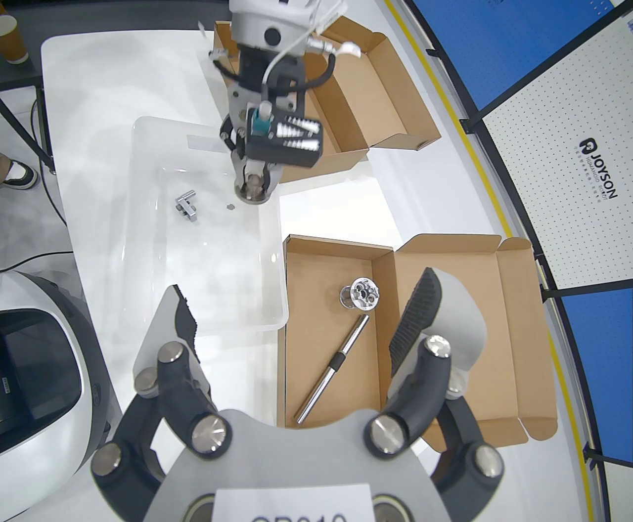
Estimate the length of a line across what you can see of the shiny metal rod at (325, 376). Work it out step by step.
True size ≈ 21.3 cm
Opposite edges: (296, 421), (367, 315)
Size in pixels = √((367 − 296)² + (421 − 315)²) = 128 px
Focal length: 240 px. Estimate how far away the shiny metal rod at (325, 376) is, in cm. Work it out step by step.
Distance = focal length × true size ÷ size in pixels = 240 × 21.3 ÷ 128 = 39.9 cm
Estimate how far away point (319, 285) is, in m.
0.451
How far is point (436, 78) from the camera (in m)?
1.800
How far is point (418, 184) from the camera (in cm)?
146.6
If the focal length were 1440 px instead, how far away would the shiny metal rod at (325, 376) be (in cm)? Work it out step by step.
Distance = focal length × true size ÷ size in pixels = 1440 × 21.3 ÷ 128 = 239.6 cm
